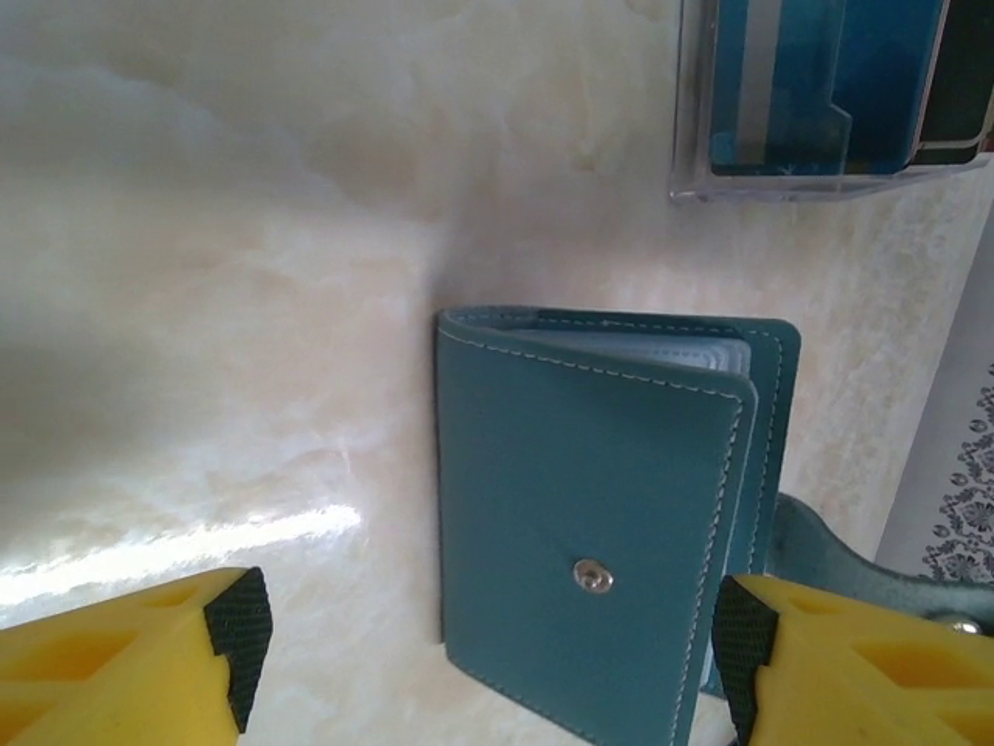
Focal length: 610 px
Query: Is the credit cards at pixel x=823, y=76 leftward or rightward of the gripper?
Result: right
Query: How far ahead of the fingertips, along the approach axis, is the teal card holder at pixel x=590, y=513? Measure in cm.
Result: 3.5
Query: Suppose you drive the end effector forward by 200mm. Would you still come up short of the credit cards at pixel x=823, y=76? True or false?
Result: false
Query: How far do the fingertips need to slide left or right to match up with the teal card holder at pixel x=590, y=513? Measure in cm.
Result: right 2.1
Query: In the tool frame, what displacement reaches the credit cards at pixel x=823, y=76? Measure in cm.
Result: right 9.5, then up 7.3, then forward 12.5
